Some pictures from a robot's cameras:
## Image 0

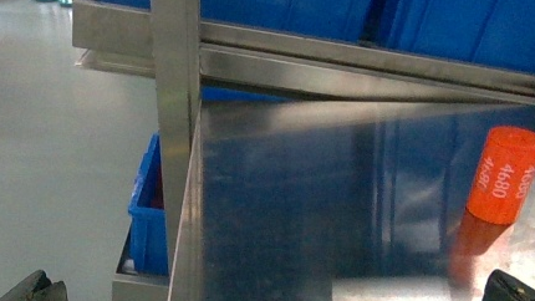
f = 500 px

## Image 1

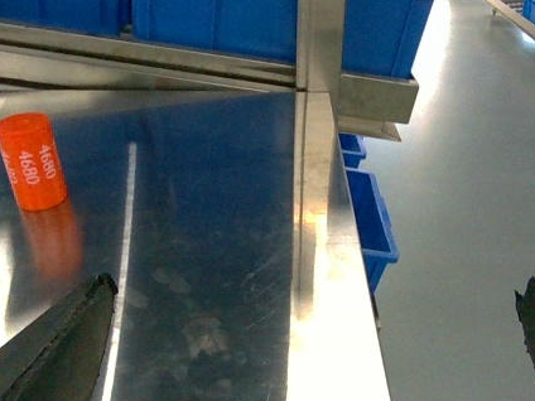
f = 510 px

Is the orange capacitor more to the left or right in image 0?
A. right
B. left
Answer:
A
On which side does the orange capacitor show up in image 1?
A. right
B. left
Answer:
B
